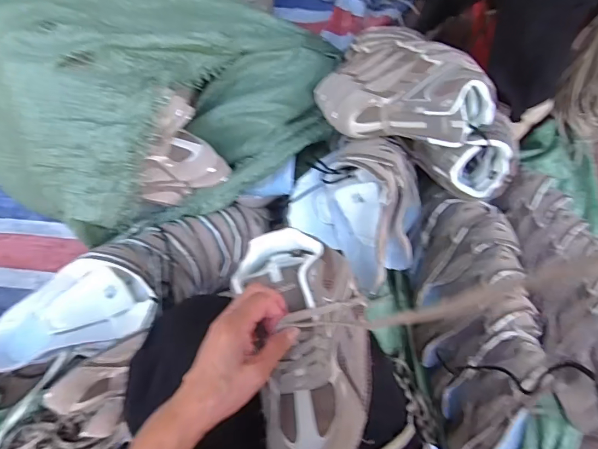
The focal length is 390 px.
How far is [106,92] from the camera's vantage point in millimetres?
641

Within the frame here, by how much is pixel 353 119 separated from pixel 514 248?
39.7cm

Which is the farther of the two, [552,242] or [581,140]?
[581,140]

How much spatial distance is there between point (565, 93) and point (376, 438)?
81.2cm

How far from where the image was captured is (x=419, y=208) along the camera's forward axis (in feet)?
2.610

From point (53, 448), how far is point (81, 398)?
189 mm

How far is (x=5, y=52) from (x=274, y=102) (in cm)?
43.4

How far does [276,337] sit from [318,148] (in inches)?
21.55

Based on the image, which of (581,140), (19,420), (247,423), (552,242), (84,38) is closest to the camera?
(247,423)

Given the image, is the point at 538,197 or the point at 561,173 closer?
the point at 538,197

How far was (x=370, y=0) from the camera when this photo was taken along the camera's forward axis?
1.051 meters

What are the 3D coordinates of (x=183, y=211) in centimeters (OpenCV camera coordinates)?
(-22.0, -3.0, 78.1)

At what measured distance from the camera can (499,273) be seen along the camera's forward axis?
2.206 ft

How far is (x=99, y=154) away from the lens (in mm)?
648

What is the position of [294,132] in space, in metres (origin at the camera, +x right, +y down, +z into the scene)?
(-0.007, -0.190, 0.788)

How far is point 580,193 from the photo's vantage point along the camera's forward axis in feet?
2.775

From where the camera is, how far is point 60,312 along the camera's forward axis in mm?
711

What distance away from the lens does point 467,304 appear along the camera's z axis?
689 millimetres

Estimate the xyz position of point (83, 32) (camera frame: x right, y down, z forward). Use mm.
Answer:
(-337, -306, 624)

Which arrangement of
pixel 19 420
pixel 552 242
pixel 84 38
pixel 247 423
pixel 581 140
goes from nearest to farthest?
pixel 247 423 < pixel 84 38 < pixel 552 242 < pixel 19 420 < pixel 581 140

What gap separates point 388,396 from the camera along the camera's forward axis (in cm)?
47.2

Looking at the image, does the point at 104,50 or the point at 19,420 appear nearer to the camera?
the point at 104,50

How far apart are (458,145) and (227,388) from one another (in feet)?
1.645
